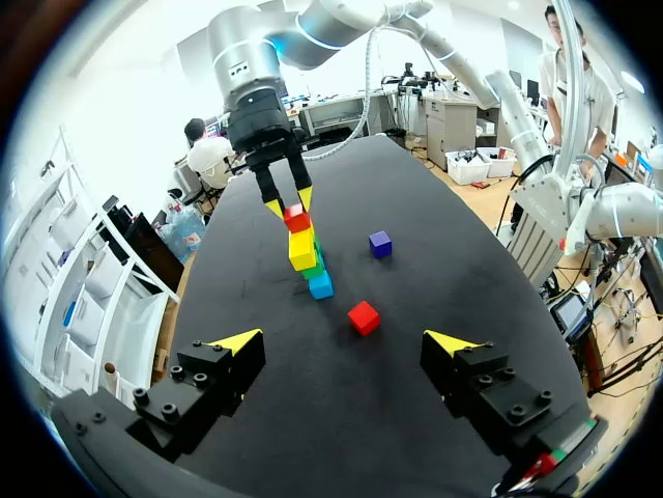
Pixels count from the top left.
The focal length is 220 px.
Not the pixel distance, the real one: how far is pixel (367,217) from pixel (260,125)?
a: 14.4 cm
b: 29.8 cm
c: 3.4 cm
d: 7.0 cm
b
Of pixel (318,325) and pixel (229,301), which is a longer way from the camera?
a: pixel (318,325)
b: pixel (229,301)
b
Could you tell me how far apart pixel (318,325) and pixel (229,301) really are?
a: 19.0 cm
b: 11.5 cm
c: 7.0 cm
a
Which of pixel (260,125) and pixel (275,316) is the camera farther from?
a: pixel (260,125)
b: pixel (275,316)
b
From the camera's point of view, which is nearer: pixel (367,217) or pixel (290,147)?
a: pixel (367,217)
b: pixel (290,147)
b
